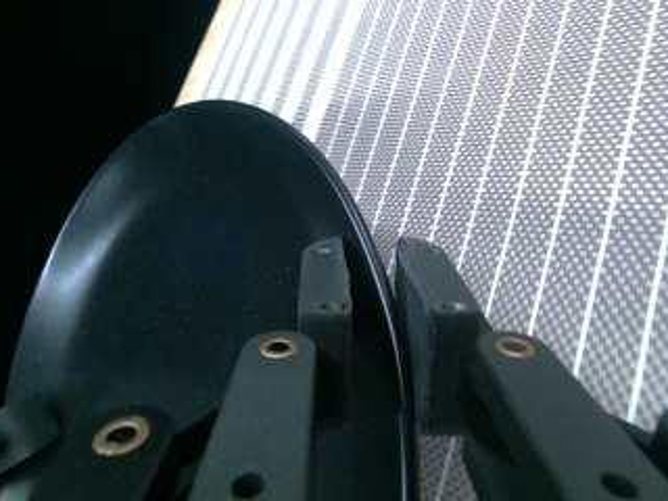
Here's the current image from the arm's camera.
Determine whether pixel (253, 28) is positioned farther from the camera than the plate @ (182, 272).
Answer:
yes
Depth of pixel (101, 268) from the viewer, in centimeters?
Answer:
22.0 cm
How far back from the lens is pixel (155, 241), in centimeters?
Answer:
20.7 cm
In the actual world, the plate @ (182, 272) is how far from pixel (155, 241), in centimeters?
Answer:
2.5 cm
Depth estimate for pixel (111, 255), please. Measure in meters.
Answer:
0.219 m
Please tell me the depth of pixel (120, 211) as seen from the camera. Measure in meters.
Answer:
0.219 m
